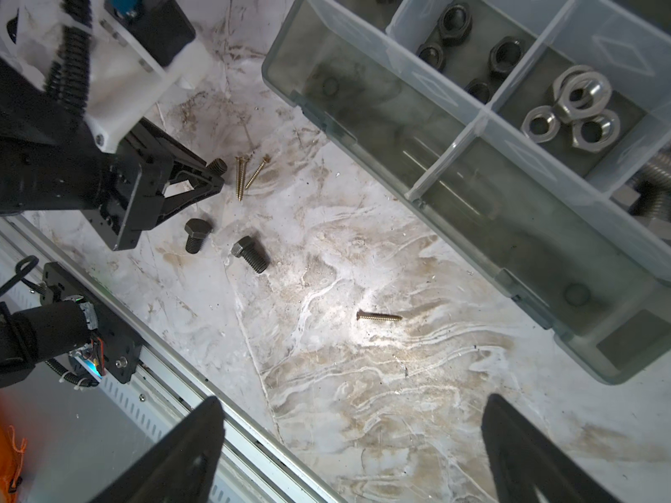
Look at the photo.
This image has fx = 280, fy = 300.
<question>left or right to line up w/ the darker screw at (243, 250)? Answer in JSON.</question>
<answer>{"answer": "left"}</answer>
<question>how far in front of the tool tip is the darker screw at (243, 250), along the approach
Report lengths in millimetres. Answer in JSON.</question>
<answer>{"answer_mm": 183}</answer>
